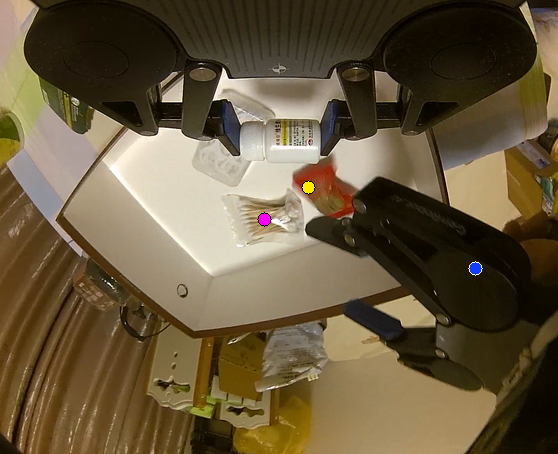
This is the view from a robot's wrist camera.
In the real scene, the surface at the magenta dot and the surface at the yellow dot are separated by 2.9 inches, point to point.
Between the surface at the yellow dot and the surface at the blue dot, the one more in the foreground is the surface at the blue dot.
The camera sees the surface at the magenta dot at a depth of 12.2 inches.
